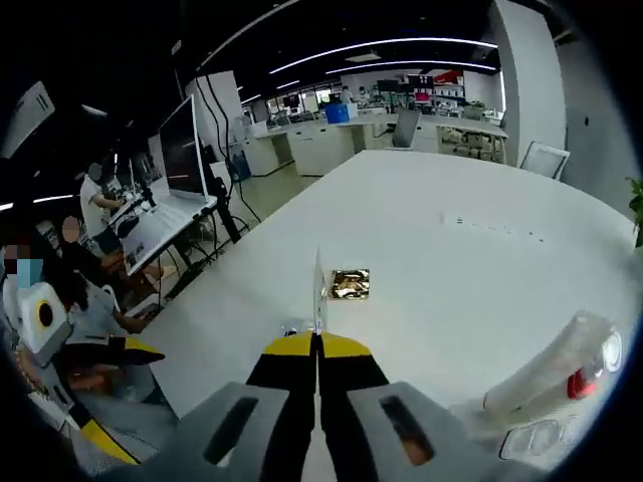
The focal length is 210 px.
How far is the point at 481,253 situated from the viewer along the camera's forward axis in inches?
12.17

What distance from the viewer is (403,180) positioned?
2.019 ft

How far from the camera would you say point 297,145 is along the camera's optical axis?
9.009 ft

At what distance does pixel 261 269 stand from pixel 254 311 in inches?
4.13

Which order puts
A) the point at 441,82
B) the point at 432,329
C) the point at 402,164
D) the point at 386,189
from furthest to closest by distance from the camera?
the point at 441,82
the point at 402,164
the point at 386,189
the point at 432,329

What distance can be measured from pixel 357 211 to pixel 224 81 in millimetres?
4780

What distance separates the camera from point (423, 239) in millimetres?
379

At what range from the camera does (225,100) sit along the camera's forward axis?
11.046ft

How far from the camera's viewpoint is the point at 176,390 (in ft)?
0.690

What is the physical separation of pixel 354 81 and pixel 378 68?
2.574 feet

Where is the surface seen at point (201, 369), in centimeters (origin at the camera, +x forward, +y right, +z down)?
(24.5, -18.1, 19.8)

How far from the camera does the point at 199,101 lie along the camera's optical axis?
2.982 metres

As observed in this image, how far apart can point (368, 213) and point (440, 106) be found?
5.088 metres

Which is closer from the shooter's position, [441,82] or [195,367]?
[195,367]

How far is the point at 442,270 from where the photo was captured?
30.8cm

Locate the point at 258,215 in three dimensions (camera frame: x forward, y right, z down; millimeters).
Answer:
(2276, -668, -286)

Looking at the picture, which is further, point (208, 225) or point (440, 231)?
point (208, 225)
